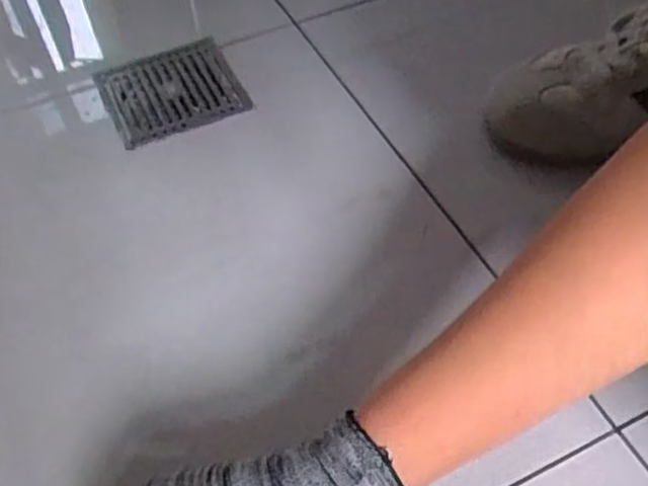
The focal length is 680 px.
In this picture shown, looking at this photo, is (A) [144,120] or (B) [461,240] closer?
(B) [461,240]

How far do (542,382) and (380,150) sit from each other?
0.825 feet

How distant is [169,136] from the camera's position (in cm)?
49.6

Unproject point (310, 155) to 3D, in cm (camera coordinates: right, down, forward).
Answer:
(-1.0, -6.3, 48.4)

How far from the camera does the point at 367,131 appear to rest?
1.622ft

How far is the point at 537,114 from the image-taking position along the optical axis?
447mm

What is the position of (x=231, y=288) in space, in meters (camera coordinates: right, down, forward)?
(-0.056, 0.027, 0.412)

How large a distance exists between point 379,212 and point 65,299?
0.20 metres

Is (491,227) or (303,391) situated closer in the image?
(303,391)

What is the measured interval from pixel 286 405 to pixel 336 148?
20.2 cm

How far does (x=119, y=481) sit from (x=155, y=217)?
0.558 feet

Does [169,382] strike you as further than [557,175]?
No

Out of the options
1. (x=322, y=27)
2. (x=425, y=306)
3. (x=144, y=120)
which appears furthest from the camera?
(x=322, y=27)

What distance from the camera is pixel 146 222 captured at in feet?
1.44

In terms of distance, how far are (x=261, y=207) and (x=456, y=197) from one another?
13.0cm

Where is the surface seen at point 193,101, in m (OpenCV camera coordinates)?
(-0.101, -0.109, 0.524)

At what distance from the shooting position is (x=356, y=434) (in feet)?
0.86

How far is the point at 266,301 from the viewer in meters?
0.41

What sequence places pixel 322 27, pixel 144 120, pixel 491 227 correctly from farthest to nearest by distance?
pixel 322 27 > pixel 144 120 > pixel 491 227

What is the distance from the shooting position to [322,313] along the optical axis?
39.9 centimetres

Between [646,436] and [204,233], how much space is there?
0.913 ft

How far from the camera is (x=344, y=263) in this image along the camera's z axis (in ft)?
1.37

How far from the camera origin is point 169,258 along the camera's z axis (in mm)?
424
